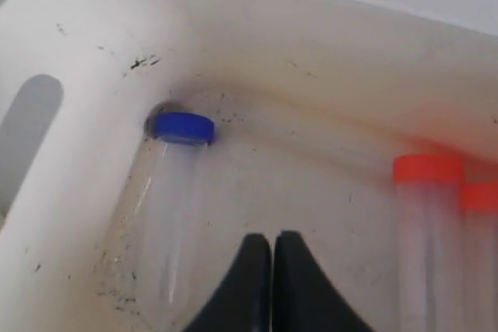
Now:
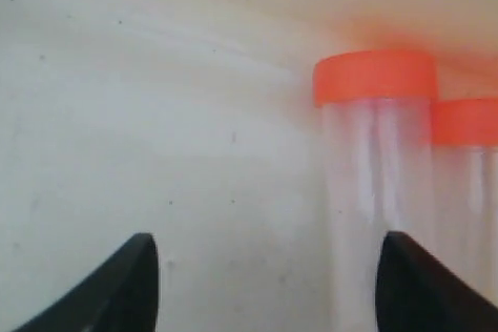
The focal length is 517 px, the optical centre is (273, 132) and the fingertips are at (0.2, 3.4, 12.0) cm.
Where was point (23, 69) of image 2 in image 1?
[244, 155]
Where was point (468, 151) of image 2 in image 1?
[482, 214]
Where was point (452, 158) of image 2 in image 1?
[474, 216]
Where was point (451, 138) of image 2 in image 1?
[471, 205]
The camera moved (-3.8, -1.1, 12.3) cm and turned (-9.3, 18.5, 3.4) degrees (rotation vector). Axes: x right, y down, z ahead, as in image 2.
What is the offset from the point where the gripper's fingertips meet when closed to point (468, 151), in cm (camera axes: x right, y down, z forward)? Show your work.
Match in image 1: (482, 214)
Lens distortion: small
Without the rotation = (482, 214) rotated by (9.3, -18.5, -3.4) degrees = (305, 119)
Parallax in x = 305 - 468 = -163 px
Pixels from centre = 305 - 273 = 32 px
Depth = (focal length * move right - pixels from centre * move ahead) / parallax = (517 * (-3.8) - 32 * 12.3) / (-163) = (-1964.6 - 393.6) / (-163) = -2358.2 / (-163) = 14.5 cm
Right of the camera = (x - centre x) * depth / focal length = (468 - 273) * 14.5 / 517 = 5.5 cm
Down from the camera = (y - centre y) * depth / focal length = (151 - 132) * 14.5 / 517 = 0.5 cm
Offset = (right, down, depth) - fingertips = (5.5, 0.5, 14.5) - (0.2, 3.4, 12.0) = (5.3, -2.9, 2.5) cm
Would closing now pinch that exact spot? no
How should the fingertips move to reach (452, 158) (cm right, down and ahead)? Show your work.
Match in image 1: (474, 216)
Lens distortion: small
Without the rotation = (474, 216) rotated by (9.3, -18.5, -3.4) degrees = (298, 122)
Parallax in x = 298 - 452 = -154 px
Pixels from centre = 298 - 273 = 25 px
Depth = (focal length * move right - pixels from centre * move ahead) / parallax = (517 * (-3.8) - 25 * 12.3) / (-154) = (-1964.6 - 307.5) / (-154) = -2272.1 / (-154) = 14.8 cm
Right of the camera = (x - centre x) * depth / focal length = (452 - 273) * 14.8 / 517 = 5.1 cm
Down from the camera = (y - centre y) * depth / focal length = (158 - 132) * 14.8 / 517 = 0.7 cm
Offset = (right, down, depth) - fingertips = (5.1, 0.7, 14.8) - (0.2, 3.4, 12.0) = (4.9, -2.7, 2.8) cm
Would closing now pinch that exact spot? no
